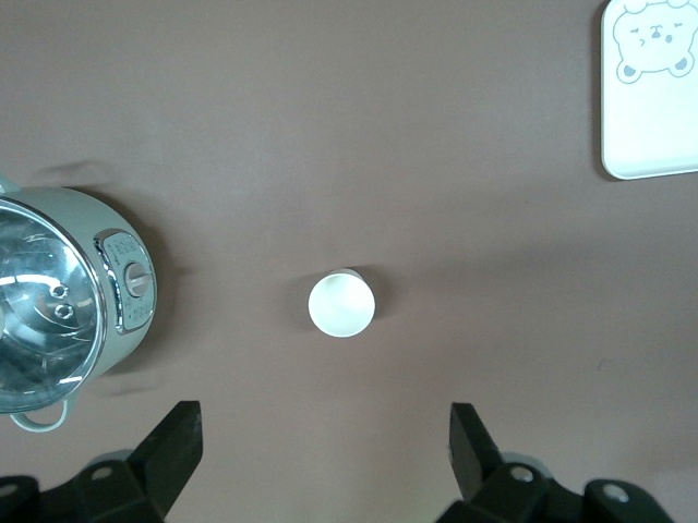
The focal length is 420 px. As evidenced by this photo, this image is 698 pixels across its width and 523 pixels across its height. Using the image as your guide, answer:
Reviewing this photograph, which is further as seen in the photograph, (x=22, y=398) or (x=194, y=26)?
(x=194, y=26)

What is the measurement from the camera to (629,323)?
58.0cm

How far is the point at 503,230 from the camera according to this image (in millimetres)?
557

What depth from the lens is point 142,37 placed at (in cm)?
51.5

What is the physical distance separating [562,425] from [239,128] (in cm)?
61.1

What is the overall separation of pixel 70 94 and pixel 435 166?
1.546ft

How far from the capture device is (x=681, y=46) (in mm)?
511

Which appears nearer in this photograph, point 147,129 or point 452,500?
point 147,129

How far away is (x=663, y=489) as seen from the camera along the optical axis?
62.9 cm

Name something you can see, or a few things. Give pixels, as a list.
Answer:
- glass lid (55, 316)

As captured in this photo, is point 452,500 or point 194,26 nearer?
point 194,26

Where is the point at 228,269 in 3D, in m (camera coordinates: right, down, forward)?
(-0.167, 0.005, 0.571)

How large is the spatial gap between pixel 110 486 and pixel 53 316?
0.52 m

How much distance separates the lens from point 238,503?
0.64 metres

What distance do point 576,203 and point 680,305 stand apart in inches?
8.26

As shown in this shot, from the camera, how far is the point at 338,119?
1.746ft

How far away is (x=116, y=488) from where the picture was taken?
0.335 feet

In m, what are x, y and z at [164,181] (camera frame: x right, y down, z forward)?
(-0.246, -0.111, 0.549)
